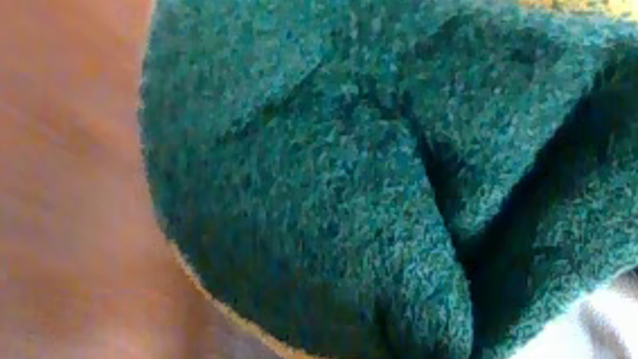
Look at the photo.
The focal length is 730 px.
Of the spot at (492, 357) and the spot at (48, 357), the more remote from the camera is the spot at (48, 357).
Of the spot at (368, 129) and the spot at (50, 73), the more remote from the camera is the spot at (50, 73).
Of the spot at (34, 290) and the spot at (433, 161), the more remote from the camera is the spot at (34, 290).
